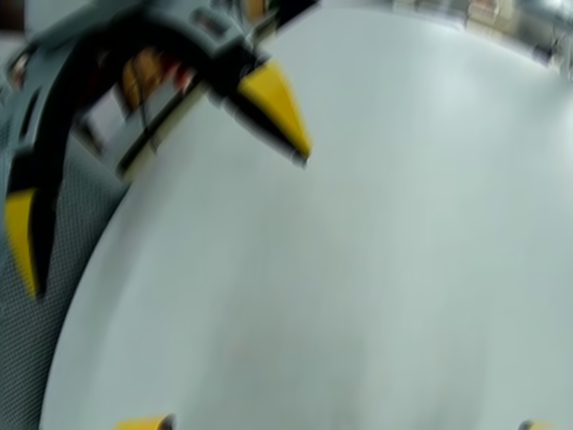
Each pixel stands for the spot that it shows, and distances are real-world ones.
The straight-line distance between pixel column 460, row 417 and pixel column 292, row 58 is 37 centimetres.
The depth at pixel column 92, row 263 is 21 centimetres.
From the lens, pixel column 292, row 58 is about 32 centimetres away.
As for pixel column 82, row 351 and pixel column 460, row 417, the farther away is pixel column 82, row 351.
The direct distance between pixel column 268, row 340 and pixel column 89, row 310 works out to 14 centimetres.
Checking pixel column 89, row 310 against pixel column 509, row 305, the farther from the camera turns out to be pixel column 89, row 310.
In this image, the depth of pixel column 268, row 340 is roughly 16 centimetres.
